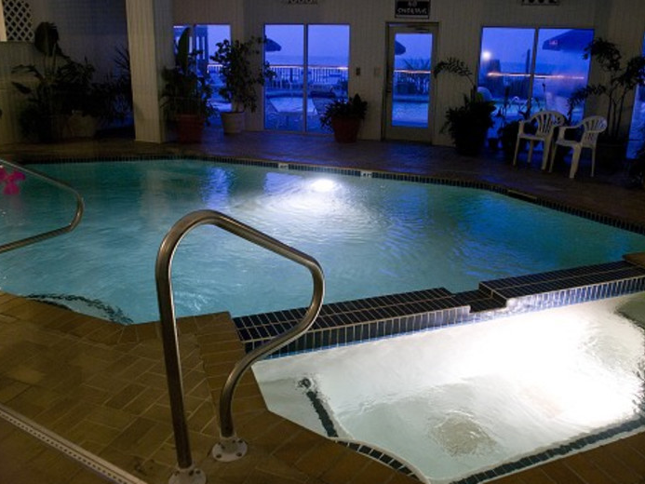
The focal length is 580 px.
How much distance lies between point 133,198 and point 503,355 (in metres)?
5.15

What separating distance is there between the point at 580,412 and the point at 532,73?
8.81 metres

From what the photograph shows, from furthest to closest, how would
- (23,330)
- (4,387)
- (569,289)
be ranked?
(569,289) → (23,330) → (4,387)

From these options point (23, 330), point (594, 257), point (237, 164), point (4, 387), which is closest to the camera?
point (4, 387)

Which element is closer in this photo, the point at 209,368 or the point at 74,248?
the point at 209,368

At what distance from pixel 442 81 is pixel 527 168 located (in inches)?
117

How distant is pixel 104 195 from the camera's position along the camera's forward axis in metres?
7.32

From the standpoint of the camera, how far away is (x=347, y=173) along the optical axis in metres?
8.49

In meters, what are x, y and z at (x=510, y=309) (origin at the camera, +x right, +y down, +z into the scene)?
(1.29, 0.46, 3.98)

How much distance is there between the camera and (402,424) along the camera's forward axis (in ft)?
9.62

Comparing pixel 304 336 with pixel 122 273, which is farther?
pixel 122 273

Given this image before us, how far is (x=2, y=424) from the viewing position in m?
2.26

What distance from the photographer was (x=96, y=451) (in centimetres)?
214

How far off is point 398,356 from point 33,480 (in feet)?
6.93

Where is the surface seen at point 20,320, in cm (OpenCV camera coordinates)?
(-165, 43, 321)

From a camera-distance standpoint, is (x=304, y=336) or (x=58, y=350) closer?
(x=58, y=350)

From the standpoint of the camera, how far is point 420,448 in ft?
9.02

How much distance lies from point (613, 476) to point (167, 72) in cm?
954

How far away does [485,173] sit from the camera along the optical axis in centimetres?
826

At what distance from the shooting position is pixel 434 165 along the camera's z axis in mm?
8889

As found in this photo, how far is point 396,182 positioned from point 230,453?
635 centimetres

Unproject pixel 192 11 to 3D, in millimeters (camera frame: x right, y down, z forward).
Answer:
(-2673, -4729, 12003)

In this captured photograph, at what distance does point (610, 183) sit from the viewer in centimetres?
767
